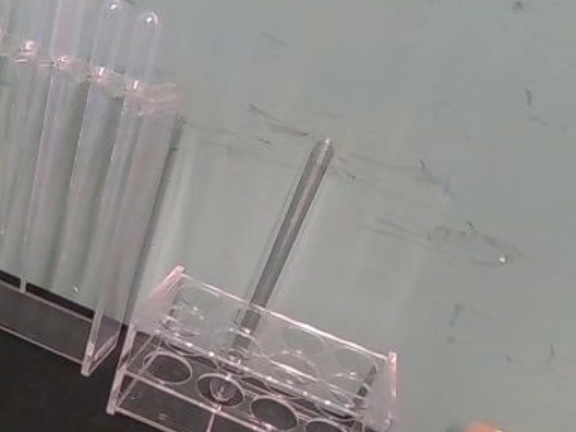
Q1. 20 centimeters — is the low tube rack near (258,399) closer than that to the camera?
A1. no

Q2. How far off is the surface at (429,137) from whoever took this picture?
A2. 36.1 centimeters

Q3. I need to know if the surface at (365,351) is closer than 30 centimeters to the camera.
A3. no

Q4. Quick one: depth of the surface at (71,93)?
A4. 38.2 centimeters

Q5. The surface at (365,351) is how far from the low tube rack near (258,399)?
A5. 8.0 centimeters

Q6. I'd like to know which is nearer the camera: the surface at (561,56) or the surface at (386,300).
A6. the surface at (561,56)

